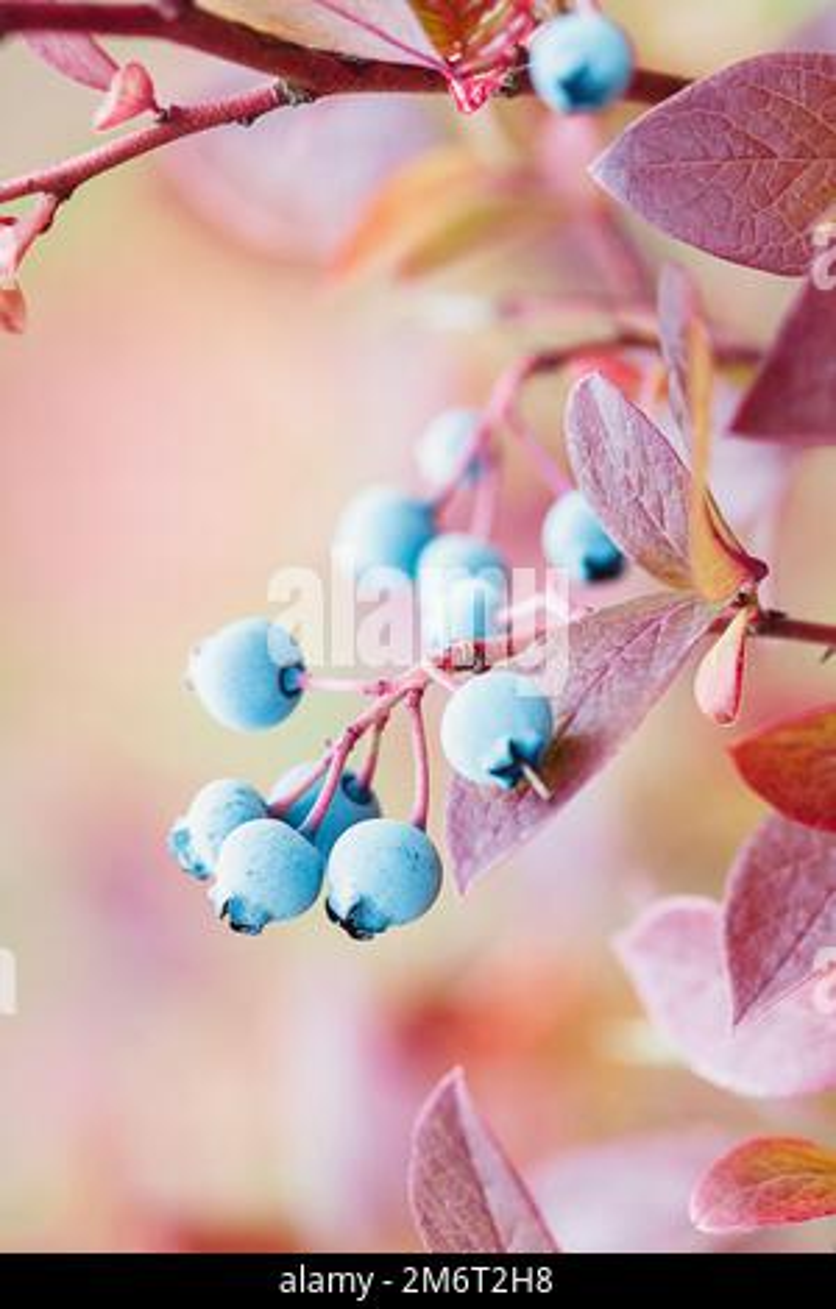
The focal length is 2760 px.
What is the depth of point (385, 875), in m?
0.245
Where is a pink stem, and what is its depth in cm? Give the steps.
Position in the image: (419, 758)
Opposite edges: (416, 692), (422, 828)
Size in pixels = sqrt((422 - 416)^2 + (828 - 692)^2) = 136 px
Real size ≈ 1.3 cm
Distance = focal length * real size / size in pixels = 2760 * 1.3 / 136 = 26.4 cm
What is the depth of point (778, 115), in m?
0.241
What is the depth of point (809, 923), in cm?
25.5
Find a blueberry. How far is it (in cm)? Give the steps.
Position in the image: (380, 878)
Opposite edges: (341, 926), (422, 831)
Size in pixels = sqrt((422 - 341)^2 + (926 - 831)^2) = 125 px
Real size ≈ 1.1 cm
Distance = focal length * real size / size in pixels = 2760 * 1.1 / 125 = 24.3 cm
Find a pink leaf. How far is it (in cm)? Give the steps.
Position in the image: (592, 717)
Opposite edges: (455, 875), (681, 597)
Size in pixels = sqrt((681 - 455)^2 + (875 - 597)^2) = 358 px
Real size ≈ 3.1 cm
Distance = focal length * real size / size in pixels = 2760 * 3.1 / 358 = 23.9 cm
